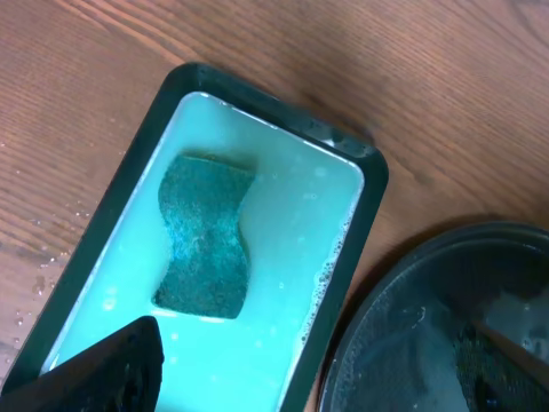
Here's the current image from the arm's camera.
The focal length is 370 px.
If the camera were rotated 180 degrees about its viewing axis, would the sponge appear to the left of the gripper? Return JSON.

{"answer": "no"}

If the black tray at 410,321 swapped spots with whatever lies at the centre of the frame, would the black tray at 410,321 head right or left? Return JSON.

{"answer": "left"}

